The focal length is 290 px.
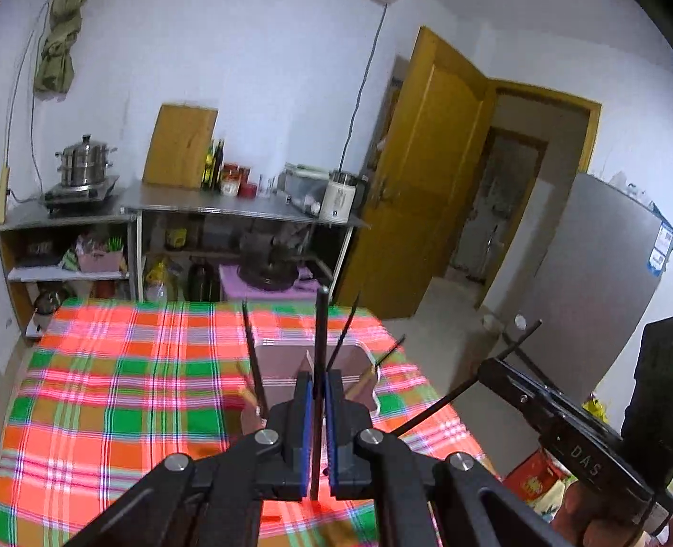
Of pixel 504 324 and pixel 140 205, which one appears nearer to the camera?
pixel 140 205

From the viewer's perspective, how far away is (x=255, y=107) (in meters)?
1.355

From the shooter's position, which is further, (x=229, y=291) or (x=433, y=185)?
(x=433, y=185)

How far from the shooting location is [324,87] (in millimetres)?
1458

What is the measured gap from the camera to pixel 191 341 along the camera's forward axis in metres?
0.468

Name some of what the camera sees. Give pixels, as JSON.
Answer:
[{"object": "thin black chopstick", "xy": [320, 338]}]

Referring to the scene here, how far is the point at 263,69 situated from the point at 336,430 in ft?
5.580

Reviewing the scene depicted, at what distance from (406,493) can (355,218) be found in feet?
5.000

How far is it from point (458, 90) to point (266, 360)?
186.0cm

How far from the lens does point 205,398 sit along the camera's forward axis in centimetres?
35.9

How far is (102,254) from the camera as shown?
0.912 metres

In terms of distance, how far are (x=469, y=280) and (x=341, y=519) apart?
396.3 centimetres

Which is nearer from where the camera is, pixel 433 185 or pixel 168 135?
pixel 168 135

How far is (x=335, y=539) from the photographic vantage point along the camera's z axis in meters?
0.234

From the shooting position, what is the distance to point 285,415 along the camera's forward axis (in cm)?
8.6

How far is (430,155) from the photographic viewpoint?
1589 millimetres

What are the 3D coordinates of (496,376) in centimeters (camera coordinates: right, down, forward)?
(10.2, 6.1, 15.5)

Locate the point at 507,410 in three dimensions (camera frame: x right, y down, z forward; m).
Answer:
(0.741, 0.554, 0.985)
